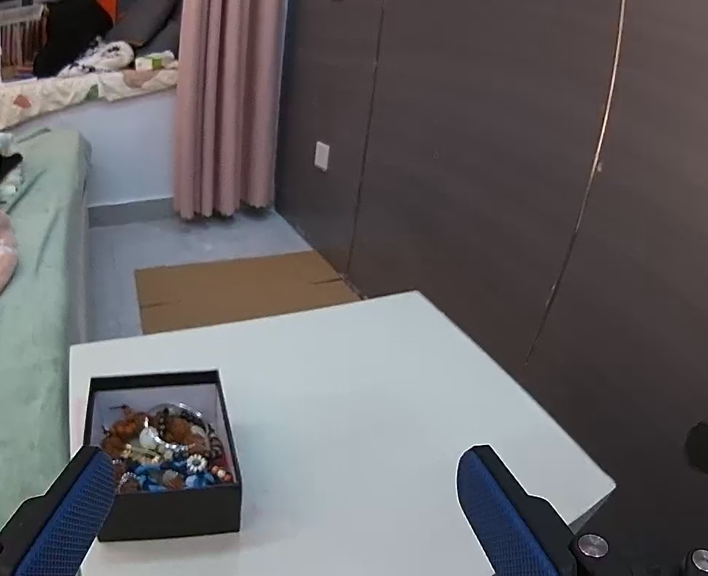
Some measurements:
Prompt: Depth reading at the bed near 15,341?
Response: Approximately 39.6 cm

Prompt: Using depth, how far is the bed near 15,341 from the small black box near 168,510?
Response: Approximately 31.3 cm

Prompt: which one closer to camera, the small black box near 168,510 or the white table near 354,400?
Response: The small black box

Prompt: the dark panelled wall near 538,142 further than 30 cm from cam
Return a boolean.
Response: True

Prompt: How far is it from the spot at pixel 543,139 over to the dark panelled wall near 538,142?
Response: Approximately 1.3 cm

